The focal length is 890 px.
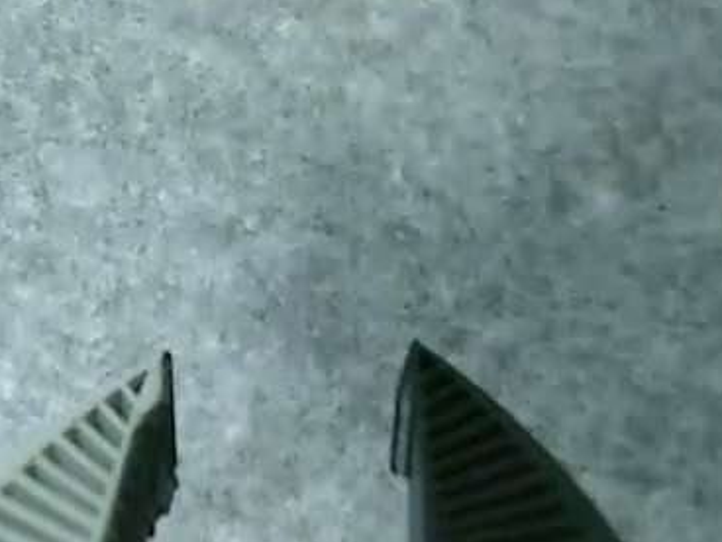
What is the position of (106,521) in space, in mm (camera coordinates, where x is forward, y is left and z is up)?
(90, 26, -26)

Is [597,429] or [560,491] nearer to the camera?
[560,491]

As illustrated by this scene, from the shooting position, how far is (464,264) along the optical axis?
140 mm

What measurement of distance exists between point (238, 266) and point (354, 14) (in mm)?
43

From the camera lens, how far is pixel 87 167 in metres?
0.14

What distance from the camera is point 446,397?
0.11 m

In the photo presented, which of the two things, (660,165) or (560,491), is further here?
(660,165)

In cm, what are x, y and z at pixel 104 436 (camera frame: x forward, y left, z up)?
(10.3, 3.0, -2.0)

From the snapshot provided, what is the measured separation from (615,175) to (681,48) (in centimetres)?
2.1

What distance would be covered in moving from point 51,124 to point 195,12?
0.095 ft

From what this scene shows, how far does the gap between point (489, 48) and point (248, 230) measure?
1.80 inches

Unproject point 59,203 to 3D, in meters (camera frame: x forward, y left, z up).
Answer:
(0.138, 0.048, 0.011)

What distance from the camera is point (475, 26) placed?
135mm

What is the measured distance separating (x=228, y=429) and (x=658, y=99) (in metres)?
0.08

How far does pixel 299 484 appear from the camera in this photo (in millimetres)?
143

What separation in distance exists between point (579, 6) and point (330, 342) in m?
0.06

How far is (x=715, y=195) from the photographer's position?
5.49 inches

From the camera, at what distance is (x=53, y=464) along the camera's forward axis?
97 mm

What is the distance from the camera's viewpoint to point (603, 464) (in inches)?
5.69

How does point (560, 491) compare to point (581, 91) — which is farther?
point (581, 91)

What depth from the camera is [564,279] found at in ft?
0.46
